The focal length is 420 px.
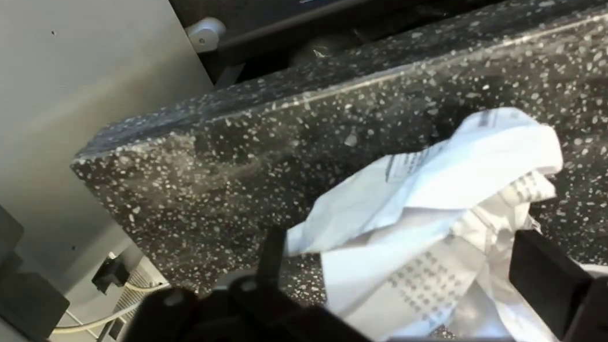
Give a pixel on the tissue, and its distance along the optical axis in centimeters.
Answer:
(406, 222), 13.2 centimeters

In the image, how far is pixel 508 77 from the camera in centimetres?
13.6

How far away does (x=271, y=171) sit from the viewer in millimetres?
173

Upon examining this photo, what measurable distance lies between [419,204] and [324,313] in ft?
0.166

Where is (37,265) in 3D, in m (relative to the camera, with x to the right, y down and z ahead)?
(-0.284, 0.102, 0.463)

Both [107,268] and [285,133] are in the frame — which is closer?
[285,133]

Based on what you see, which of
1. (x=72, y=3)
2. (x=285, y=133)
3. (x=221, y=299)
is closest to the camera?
(x=221, y=299)

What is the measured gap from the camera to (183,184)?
184mm

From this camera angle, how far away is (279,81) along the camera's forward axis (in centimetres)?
17.0

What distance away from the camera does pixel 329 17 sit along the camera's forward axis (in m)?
0.317

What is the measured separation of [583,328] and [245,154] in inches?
4.84

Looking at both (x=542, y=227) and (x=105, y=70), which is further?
(x=105, y=70)

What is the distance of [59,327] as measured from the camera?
43.7 cm

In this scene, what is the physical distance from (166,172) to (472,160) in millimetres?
121

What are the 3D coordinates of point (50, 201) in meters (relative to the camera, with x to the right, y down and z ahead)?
(-0.305, 0.037, 0.525)

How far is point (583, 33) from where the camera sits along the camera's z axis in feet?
0.414

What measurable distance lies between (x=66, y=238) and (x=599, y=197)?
1.780ft

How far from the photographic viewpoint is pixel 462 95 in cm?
14.2
